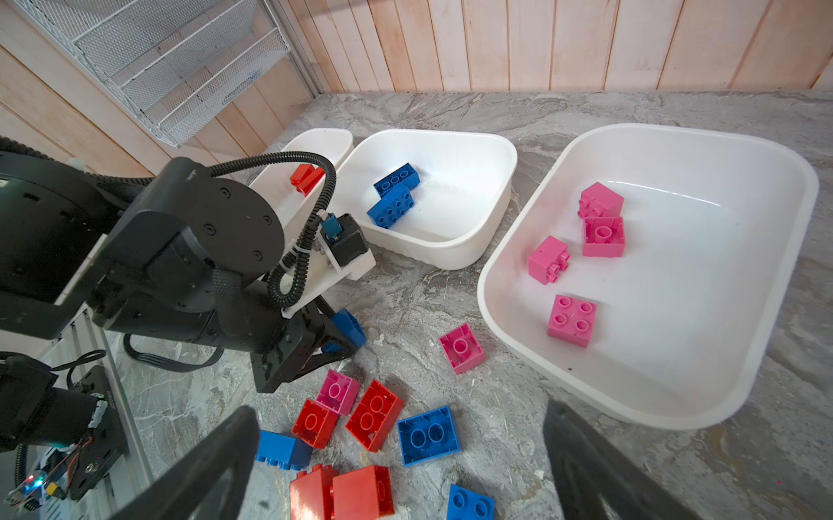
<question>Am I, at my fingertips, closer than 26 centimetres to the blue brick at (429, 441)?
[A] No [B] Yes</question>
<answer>B</answer>
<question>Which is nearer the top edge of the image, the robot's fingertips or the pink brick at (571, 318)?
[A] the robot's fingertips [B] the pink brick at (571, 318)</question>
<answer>B</answer>
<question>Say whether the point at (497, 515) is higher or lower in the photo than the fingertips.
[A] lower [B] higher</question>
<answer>A</answer>
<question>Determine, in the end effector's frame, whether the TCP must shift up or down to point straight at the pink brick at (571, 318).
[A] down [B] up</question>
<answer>A</answer>
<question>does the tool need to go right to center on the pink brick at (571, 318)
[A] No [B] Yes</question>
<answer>B</answer>
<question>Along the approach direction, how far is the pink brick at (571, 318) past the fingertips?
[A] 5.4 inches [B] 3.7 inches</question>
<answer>A</answer>
